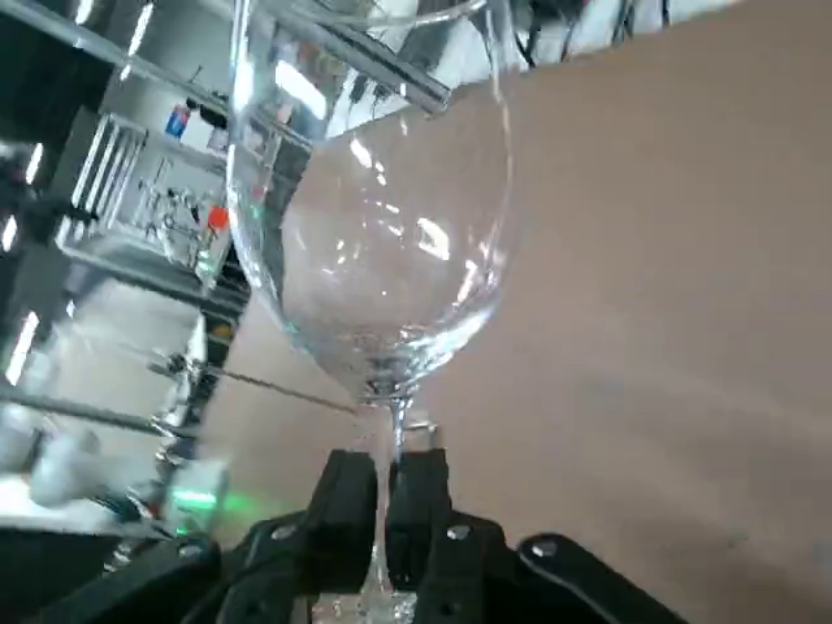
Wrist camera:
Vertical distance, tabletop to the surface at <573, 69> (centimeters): 0.0
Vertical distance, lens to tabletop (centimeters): 28.3
